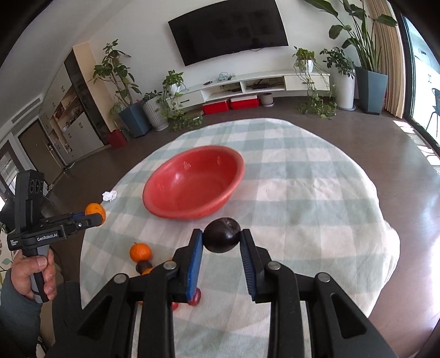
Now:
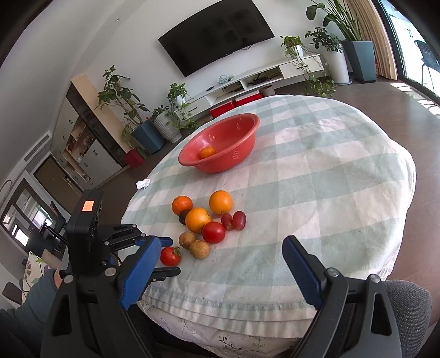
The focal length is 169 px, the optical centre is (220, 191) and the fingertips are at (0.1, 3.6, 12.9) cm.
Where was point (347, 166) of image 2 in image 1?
[326, 263]
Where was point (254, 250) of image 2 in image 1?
[203, 331]
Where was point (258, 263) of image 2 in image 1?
[204, 344]
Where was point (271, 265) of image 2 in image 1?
[215, 350]
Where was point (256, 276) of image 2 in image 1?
[200, 354]
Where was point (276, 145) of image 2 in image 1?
[256, 202]
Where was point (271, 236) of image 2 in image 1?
[221, 322]
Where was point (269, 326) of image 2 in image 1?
out of view
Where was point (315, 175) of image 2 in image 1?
[288, 263]
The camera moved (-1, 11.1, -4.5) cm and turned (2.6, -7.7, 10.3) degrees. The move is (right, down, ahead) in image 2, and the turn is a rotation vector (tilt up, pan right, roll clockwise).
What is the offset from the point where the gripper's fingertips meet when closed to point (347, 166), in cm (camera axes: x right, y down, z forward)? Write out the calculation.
In image 1: (326, 263)
Lens distortion: too large to triangulate
Depth ≈ 19.6 cm
Right of the camera ≈ 18.7 cm
Down from the camera ≈ -3.6 cm
Offset = (right, down, depth) − fingertips = (18.7, -3.6, 19.6) − (0.1, 3.6, 12.9) = (18.6, -7.2, 6.7) cm
Would closing now pinch that exact spot? no
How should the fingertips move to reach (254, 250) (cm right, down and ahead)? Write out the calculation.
In image 1: (203, 331)
Lens distortion: too large to triangulate
Depth ≈ 19.5 cm
Right of the camera ≈ 4.2 cm
Down from the camera ≈ 7.2 cm
Offset = (right, down, depth) − fingertips = (4.2, 7.2, 19.5) − (0.1, 3.6, 12.9) = (4.1, 3.6, 6.6) cm
Would closing now pinch that exact spot? no
